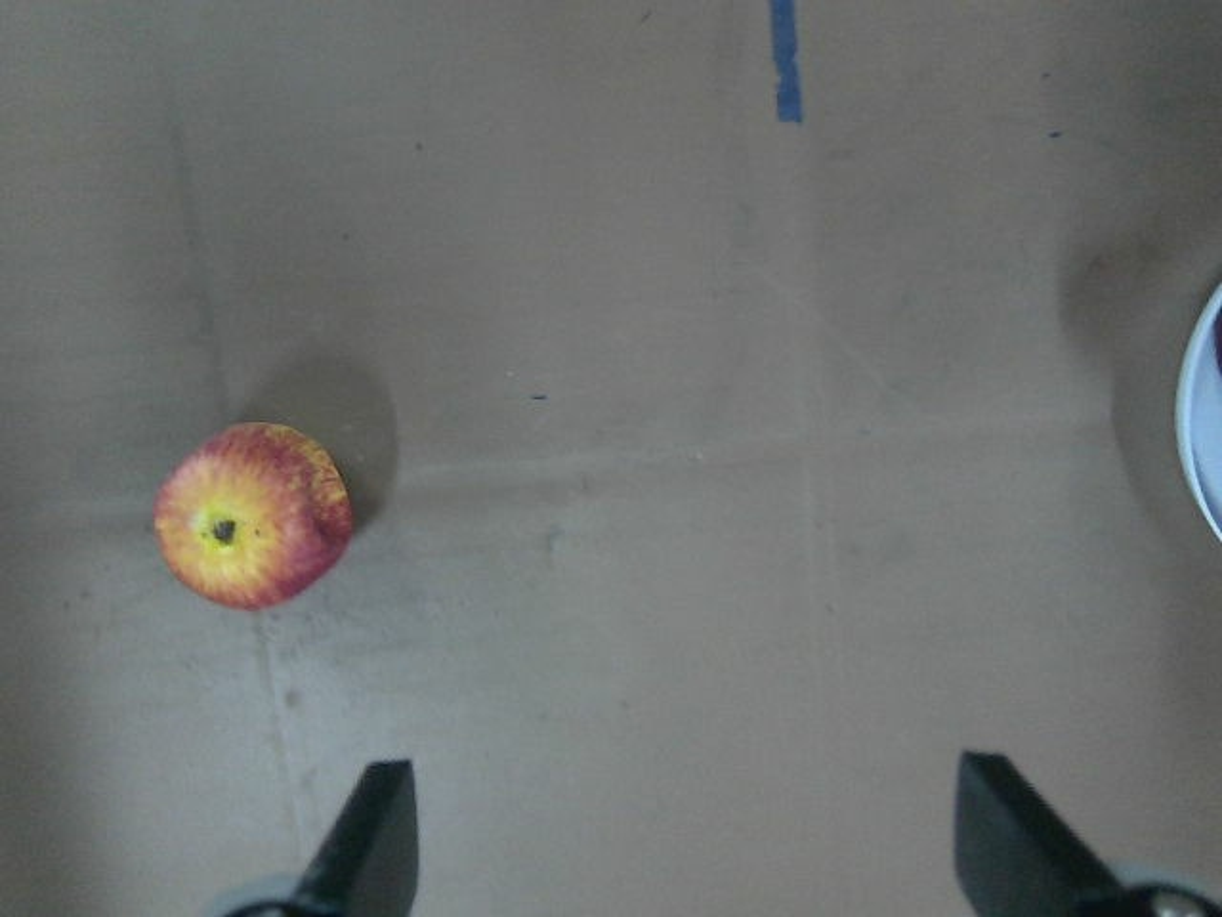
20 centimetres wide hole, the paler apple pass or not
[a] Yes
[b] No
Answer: [a]
